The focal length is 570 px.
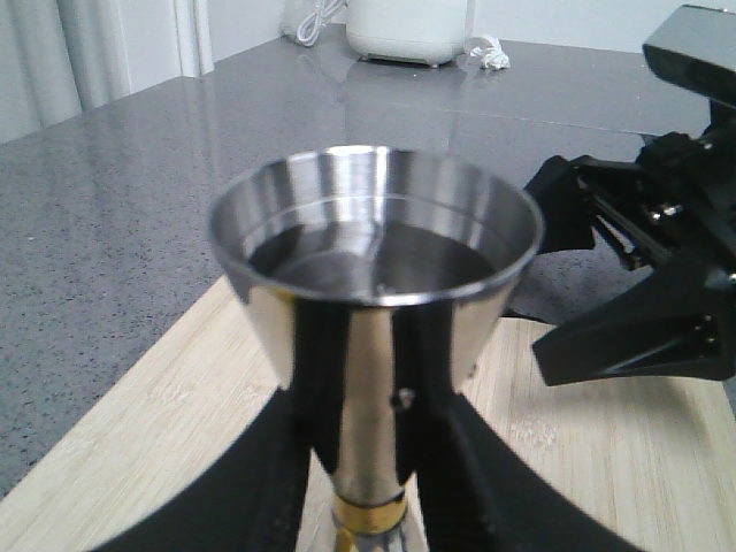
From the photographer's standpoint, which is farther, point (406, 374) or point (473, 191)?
point (473, 191)

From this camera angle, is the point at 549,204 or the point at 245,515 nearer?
the point at 245,515

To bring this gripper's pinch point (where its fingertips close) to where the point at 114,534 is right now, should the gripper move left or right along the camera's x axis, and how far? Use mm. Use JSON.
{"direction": "left", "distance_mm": 88}

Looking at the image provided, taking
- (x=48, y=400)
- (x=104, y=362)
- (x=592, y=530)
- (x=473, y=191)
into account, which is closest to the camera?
(x=592, y=530)

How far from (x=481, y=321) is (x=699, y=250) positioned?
7.16 inches

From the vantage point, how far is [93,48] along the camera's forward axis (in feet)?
2.15

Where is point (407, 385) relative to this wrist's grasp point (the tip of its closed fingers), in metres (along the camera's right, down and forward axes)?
(0.006, -0.015, -0.041)

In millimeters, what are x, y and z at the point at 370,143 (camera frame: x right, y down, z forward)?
(2, -121, 626)

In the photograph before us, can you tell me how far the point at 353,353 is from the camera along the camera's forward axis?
0.07 m

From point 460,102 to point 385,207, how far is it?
28.43 inches

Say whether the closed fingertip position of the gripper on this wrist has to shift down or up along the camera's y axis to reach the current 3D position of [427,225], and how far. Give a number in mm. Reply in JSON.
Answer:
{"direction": "up", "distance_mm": 38}

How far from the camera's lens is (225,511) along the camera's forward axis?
0.07 m

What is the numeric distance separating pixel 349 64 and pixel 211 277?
2.206ft

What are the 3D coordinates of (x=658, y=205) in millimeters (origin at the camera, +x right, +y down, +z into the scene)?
(134, -22, 264)

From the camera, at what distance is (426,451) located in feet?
0.33

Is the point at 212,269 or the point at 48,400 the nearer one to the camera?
the point at 48,400

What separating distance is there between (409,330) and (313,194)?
4.1cm

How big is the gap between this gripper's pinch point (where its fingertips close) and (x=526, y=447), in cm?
15.2

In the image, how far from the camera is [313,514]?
0.21 metres

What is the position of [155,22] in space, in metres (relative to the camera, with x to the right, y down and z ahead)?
(-0.277, -0.300, 0.745)

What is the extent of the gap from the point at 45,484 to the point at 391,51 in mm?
859

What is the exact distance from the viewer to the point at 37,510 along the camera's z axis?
0.20m

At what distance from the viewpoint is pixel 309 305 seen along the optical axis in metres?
0.07

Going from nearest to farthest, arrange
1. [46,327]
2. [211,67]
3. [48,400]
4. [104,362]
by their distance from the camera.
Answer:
[48,400]
[104,362]
[46,327]
[211,67]

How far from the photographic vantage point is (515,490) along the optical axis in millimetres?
75

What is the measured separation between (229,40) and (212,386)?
80.2 cm

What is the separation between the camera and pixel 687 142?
255 mm
